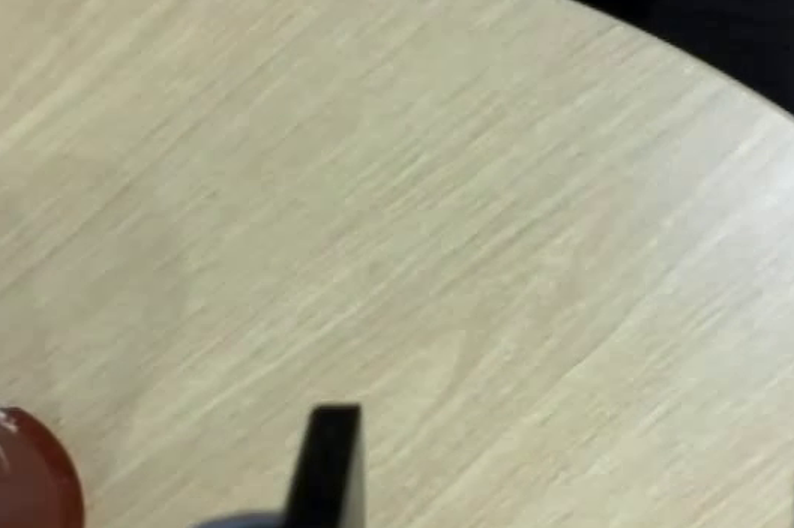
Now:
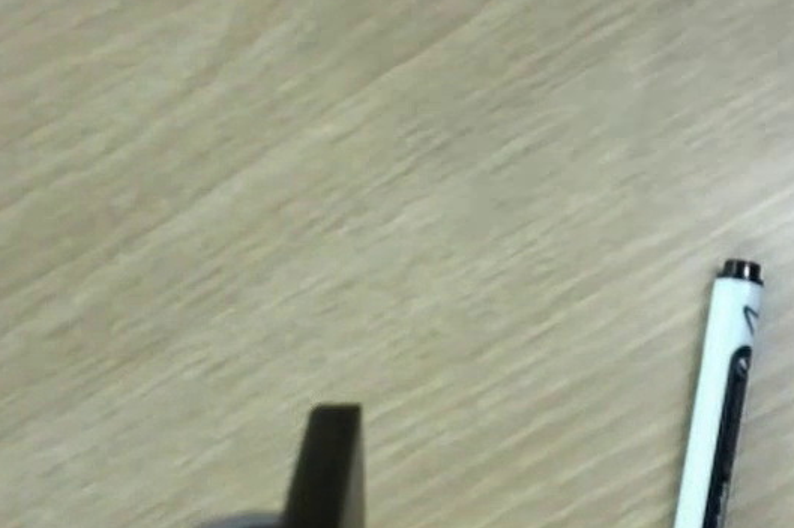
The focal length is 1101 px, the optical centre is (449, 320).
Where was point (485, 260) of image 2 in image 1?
[652, 487]
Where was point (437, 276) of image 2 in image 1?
[623, 502]
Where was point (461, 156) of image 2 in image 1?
[626, 421]
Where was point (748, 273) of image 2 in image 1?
out of view
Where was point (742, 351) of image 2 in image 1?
out of view
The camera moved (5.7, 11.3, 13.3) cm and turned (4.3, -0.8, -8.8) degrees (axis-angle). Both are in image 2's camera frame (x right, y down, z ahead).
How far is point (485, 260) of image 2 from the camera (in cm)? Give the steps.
Same point in image 1: (652, 487)
Lens distortion: small
With the camera's turn undone = (652, 487) rotated by (-4.3, 0.8, 8.8) degrees = (636, 604)
Parallax in y = 604 - 260 = 344 px
Pixels from centre = 604 - 320 = 284 px
Depth = (focal length * move down - pixels from centre * move ahead) / parallax = (1101 * 11.3 - 284 * 13.3) / 344 = (12441.3 - 3777.2) / 344 = 8664.1 / 344 = 25.2 cm
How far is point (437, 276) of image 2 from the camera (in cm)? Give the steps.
Same point in image 1: (623, 502)
Lens distortion: small
With the camera's turn undone = (623, 502) rotated by (-4.3, 0.8, 8.8) degrees = (605, 615)
Parallax in y = 615 - 276 = 339 px
Pixels from centre = 615 - 320 = 295 px
Depth = (focal length * move down - pixels from centre * move ahead) / parallax = (1101 * 11.3 - 295 * 13.3) / 339 = (12441.3 - 3923.5) / 339 = 8517.8 / 339 = 25.1 cm
